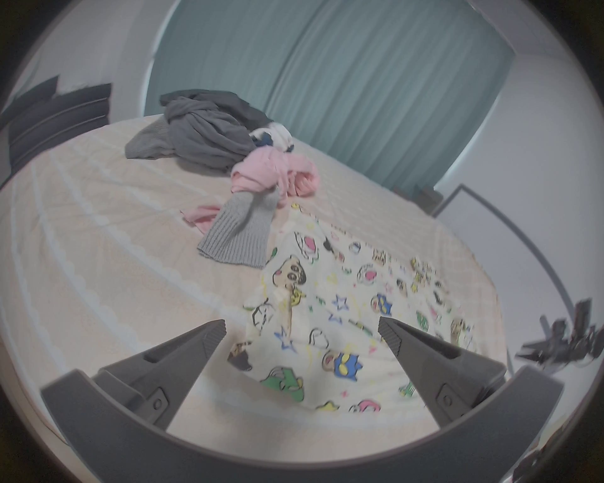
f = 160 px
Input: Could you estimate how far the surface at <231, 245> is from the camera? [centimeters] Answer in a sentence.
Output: In camera coordinates, the surface at <231, 245> has a depth of 21.1 cm.
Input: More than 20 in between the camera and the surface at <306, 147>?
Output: yep
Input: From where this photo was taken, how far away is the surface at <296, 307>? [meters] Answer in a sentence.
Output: The estimated depth of the surface at <296, 307> from the camera is 0.145 m.
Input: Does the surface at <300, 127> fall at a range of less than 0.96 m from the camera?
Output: nope
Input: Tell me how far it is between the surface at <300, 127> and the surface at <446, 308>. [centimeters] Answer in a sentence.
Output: Taking depth into account, the surface at <300, 127> and the surface at <446, 308> are 149.8 cm apart.
